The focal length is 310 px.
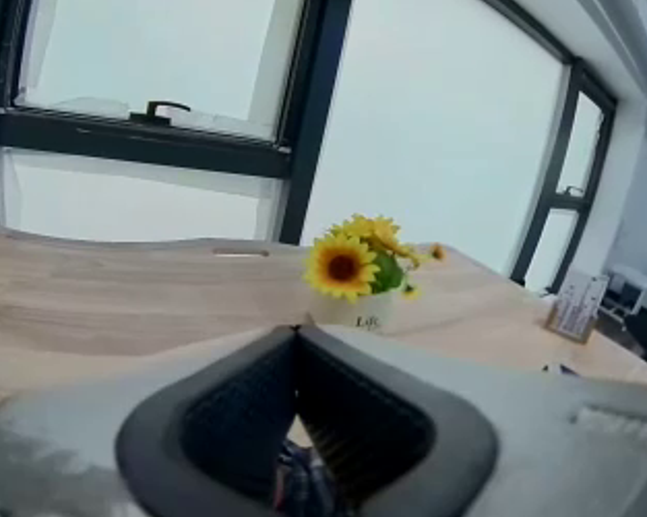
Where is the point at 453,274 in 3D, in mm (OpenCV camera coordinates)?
(328, 48, 795)

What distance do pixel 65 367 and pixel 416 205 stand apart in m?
1.239

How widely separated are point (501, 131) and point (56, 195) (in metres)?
1.801

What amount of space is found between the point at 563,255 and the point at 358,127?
2.225 m

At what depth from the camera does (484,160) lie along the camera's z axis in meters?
1.363

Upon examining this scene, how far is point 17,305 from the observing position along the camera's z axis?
0.317 meters

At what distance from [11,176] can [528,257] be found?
2495 mm

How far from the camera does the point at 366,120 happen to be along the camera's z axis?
38.76 inches

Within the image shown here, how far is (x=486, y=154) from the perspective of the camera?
135.2cm

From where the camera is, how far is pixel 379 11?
808 millimetres

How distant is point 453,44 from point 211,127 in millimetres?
991

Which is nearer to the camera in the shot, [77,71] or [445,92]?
[77,71]

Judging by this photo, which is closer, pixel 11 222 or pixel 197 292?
pixel 197 292

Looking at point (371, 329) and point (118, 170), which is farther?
point (118, 170)

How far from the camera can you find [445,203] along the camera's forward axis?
135.6 cm

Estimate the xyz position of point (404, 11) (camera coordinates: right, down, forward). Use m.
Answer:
(0.312, -0.827, 0.846)

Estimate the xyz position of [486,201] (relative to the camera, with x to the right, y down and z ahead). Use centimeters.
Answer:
(83.0, -25.1, 150.2)

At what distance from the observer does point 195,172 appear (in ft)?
2.703

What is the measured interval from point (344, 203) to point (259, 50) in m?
0.593

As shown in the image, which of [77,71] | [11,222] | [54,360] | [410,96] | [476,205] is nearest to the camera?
[54,360]

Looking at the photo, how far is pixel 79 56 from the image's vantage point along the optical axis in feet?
1.796

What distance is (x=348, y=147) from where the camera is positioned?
1.002 meters

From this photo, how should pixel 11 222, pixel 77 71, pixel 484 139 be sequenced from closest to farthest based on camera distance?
pixel 77 71 < pixel 11 222 < pixel 484 139
